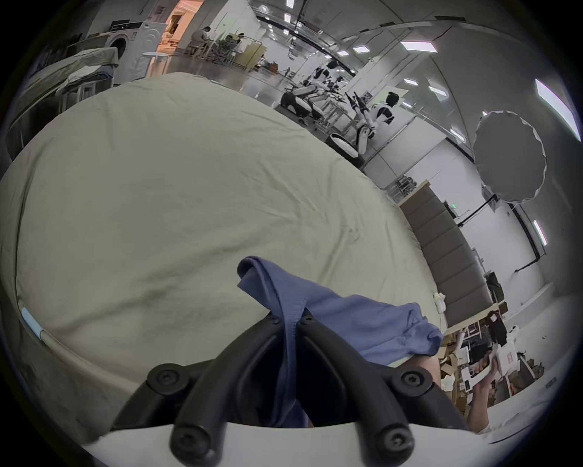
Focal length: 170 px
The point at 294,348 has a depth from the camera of 3.3 in.
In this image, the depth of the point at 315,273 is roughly 11.8 in.
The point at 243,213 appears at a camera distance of 11.0 in.
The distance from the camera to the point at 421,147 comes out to 86.1 in.
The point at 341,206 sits 20.9 in from the camera.
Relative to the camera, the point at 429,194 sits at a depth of 44.6 in.
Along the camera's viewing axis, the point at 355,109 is 87.0 in out.
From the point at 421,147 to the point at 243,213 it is 132.2 in.
